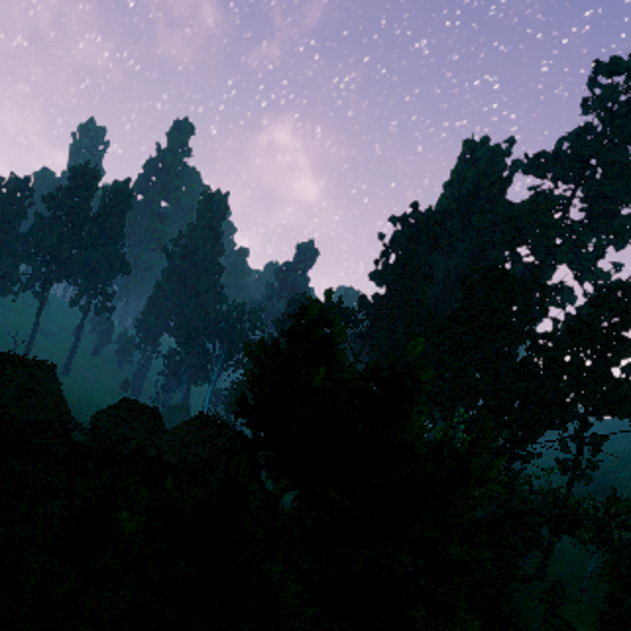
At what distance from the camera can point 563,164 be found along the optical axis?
88.6m

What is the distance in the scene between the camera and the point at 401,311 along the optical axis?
8064cm

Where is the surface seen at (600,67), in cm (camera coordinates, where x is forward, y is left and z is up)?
(8865, -3186, 2738)

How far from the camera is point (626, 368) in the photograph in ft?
220

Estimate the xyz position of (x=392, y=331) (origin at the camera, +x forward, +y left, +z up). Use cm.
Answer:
(7785, -841, -256)

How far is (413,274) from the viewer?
7960 centimetres

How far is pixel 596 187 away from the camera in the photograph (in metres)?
92.2

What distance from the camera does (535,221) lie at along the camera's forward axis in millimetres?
77270

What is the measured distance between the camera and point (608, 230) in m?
82.9

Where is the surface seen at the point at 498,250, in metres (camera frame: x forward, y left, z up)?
(82.62, -20.57, 6.53)

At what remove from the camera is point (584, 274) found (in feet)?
287

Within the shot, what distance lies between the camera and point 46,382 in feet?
194
